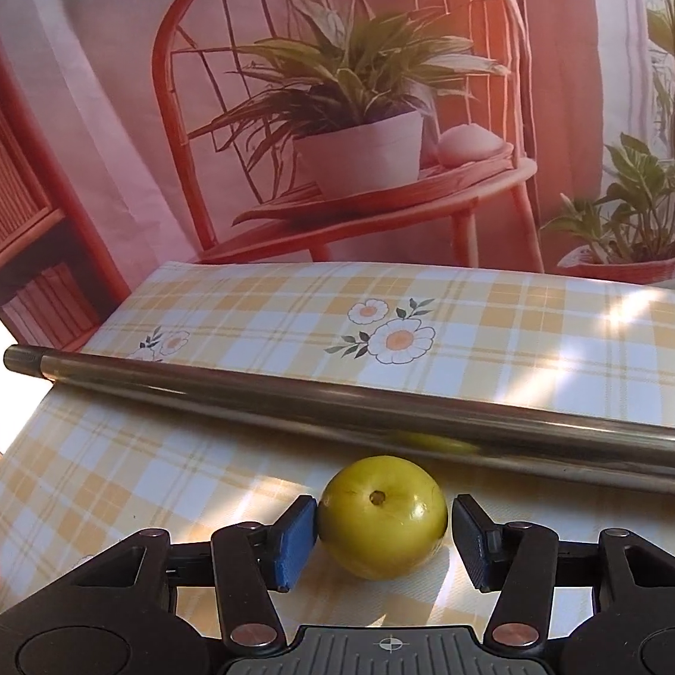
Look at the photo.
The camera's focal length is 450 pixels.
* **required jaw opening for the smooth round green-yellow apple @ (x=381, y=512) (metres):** 0.05
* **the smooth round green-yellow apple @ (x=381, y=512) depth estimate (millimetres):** 145
